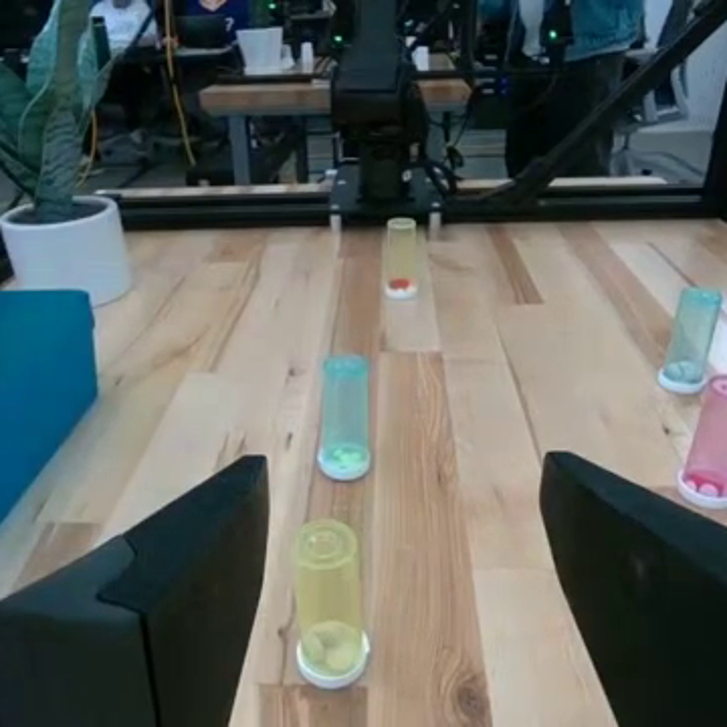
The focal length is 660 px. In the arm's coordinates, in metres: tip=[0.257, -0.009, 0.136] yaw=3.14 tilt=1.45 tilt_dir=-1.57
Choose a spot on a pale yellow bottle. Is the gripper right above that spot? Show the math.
Pale yellow bottle: at (328, 582)
Where the gripper would land: below the image
Error right in the image ≈ -0.021 m
Error up in the image ≈ 0.076 m
Image right, in the arm's axes = (cos(yaw), sin(yaw)) = (cos(3.14), sin(3.14)) = (-1.000, 0.002)
Image up, in the arm's axes = (-sin(yaw), cos(yaw)) = (-0.002, -1.000)
Move = error right * image right + error up * image up = -0.021 * (-1.000, 0.002) + 0.076 * (-0.002, -1.000) = (0.021, -0.076) m
Target = tip + move = (0.257, -0.009) + (0.021, -0.076) = (0.278, -0.085) m
Distance to move = sqrt(0.021^2 + (-0.076)^2) = 0.079 m
Lined up (within 0.02 m)? 0.079 >= 0.02, so no
